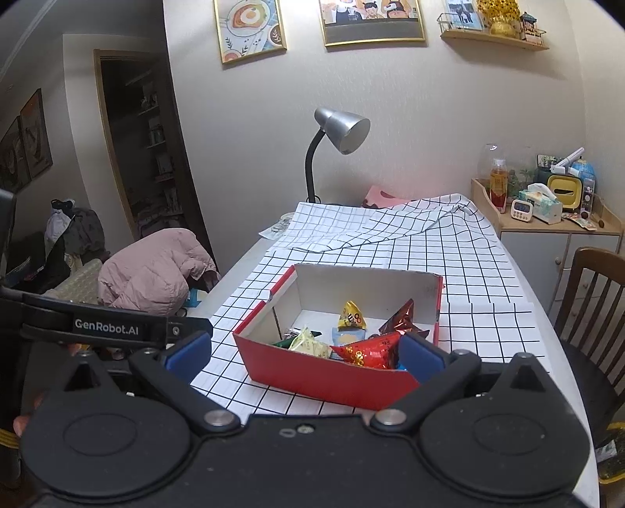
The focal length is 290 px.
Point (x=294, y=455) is 31.4 centimetres above the tabletop.
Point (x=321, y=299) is 3.2 centimetres above the tabletop.
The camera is 36.7 centimetres above the tabletop.
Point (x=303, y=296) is 3.4 centimetres above the tabletop.
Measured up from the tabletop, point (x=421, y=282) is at 8.9 centimetres.
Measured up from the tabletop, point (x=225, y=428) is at 31.4 centimetres.
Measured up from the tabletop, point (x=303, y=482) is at 31.5 centimetres.
